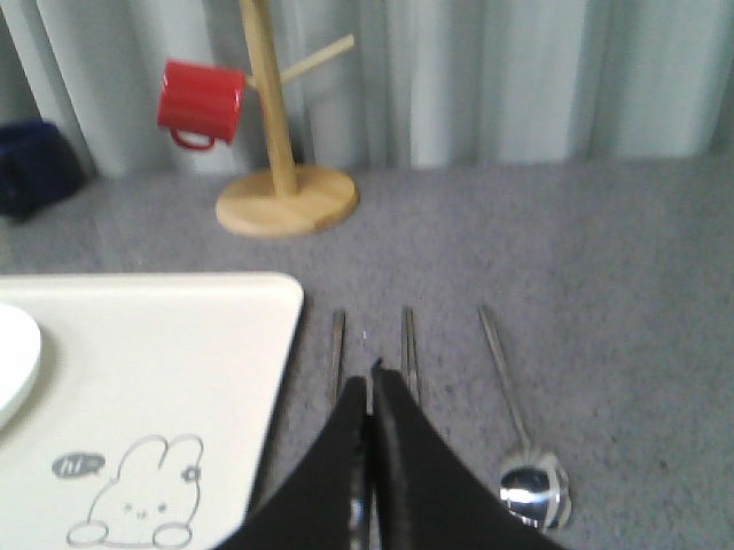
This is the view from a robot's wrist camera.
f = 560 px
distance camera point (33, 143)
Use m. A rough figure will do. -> Depth: 0.60 m.
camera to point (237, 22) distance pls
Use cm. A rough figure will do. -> I'd estimate 59 cm.
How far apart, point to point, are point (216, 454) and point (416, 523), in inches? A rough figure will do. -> I'd say 12 in.
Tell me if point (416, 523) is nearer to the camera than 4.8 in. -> Yes.
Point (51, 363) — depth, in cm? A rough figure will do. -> The depth is 42 cm.
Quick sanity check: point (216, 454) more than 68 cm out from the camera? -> No.
